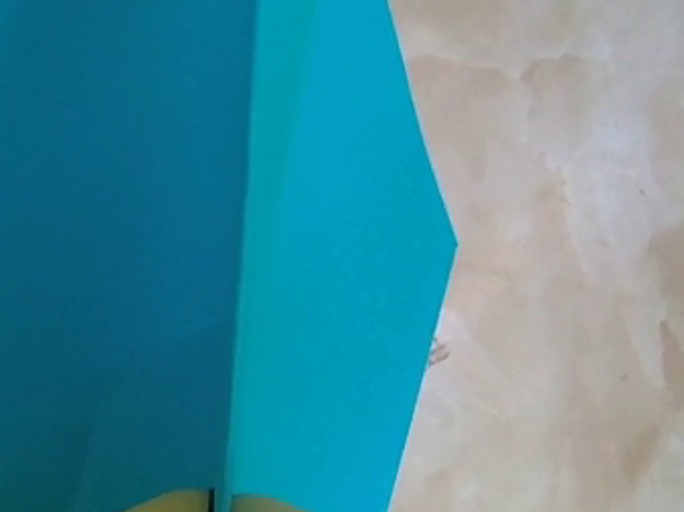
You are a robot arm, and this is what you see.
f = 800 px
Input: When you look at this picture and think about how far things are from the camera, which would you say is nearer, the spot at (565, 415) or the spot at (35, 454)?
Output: spot at (35, 454)
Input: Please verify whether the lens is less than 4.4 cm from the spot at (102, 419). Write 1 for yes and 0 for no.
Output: 0
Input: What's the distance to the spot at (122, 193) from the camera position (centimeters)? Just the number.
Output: 11.0
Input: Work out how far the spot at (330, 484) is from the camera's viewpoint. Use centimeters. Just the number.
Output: 12.8
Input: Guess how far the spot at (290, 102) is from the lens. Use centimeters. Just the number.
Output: 13.0
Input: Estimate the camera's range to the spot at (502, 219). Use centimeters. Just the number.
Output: 15.8
